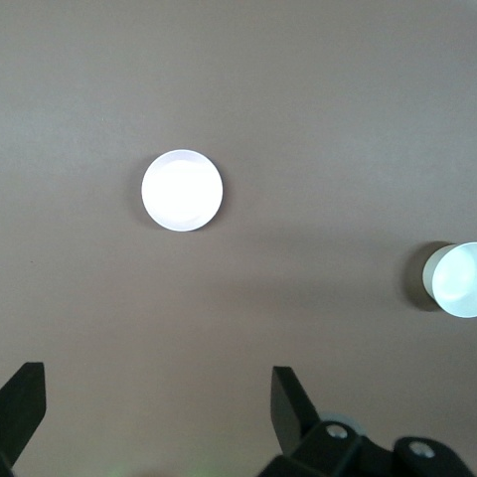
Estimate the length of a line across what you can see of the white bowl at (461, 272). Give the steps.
True size ≈ 11.1 cm
Opposite edges: (460, 244), (460, 316)
Size in the image = 316 - 244 = 72 px
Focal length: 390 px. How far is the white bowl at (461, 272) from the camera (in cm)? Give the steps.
Distance = focal length · true size / size in the image = 390 · 11.1 / 72 = 60.1 cm
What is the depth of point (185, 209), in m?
0.61
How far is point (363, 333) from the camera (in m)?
0.63
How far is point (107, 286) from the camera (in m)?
0.63
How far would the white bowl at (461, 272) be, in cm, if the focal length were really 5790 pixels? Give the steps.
Distance = focal length · true size / size in the image = 5790 · 11.1 / 72 = 892.6 cm
